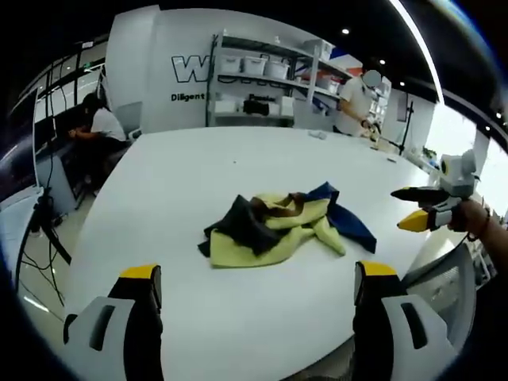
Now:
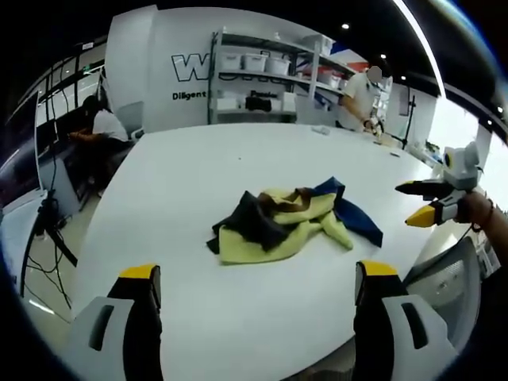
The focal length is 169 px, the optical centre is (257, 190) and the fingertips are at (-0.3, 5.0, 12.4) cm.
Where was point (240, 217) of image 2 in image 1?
[232, 221]
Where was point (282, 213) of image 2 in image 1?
[274, 217]
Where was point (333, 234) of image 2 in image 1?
[326, 240]
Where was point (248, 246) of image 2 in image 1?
[240, 250]
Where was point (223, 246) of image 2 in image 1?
[214, 249]
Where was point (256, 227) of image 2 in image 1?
[248, 231]
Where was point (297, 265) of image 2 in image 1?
[289, 270]
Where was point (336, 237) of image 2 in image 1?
[328, 243]
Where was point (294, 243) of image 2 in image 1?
[285, 248]
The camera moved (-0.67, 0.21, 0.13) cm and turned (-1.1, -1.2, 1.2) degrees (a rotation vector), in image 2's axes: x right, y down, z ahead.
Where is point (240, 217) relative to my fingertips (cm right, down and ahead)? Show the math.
Same point in image 1: (232, 221)
Lens distortion: small
Without the rotation = (232, 221) rotated by (1.1, 1.2, -1.2) degrees = (236, 218)
Parallax in x = 236 - 240 = -4 px, too small to triangulate
Estimated depth ≈ 29.4 cm
Right of the camera = (x - centre x) × depth / focal length = (240 - 257) × 29.4 / 169 = -3.0 cm
Down from the camera = (y - centre y) × depth / focal length = (217 - 190) × 29.4 / 169 = 4.7 cm
Offset = (right, down, depth) - fingertips = (-3.0, 4.7, 29.4) - (-0.3, 5.0, 12.4) = (-2.7, -0.3, 17.0) cm
Between the fingers? no
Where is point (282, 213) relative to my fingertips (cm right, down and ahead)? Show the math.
Same point in image 1: (274, 217)
Lens distortion: small
Without the rotation = (274, 217) rotated by (1.1, 1.2, -1.2) degrees = (278, 213)
Parallax in x = 278 - 282 = -4 px, too small to triangulate
Estimated depth ≈ 32.0 cm
Right of the camera = (x - centre x) × depth / focal length = (282 - 257) × 32.0 / 169 = 4.7 cm
Down from the camera = (y - centre y) × depth / focal length = (213 - 190) × 32.0 / 169 = 4.4 cm
Offset = (right, down, depth) - fingertips = (4.7, 4.4, 32.0) - (-0.3, 5.0, 12.4) = (5.0, -0.6, 19.6) cm
Between the fingers? no
